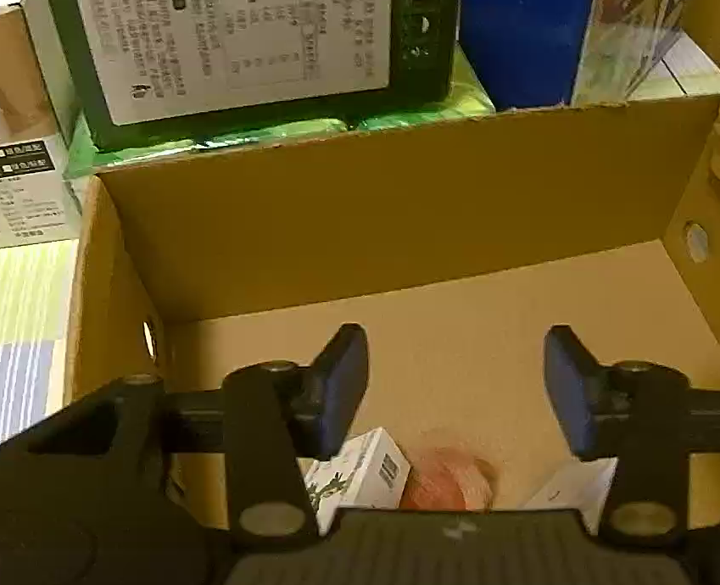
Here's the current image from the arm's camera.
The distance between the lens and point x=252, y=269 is 340 millimetres.
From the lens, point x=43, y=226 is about 398 millimetres away.
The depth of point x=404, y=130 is 281 millimetres.
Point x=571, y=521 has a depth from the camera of 63 millimetres.
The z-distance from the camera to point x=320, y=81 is 312 millimetres.
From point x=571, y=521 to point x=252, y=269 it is 291 millimetres.
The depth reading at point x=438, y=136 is 287 millimetres.
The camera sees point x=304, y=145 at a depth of 278 millimetres.
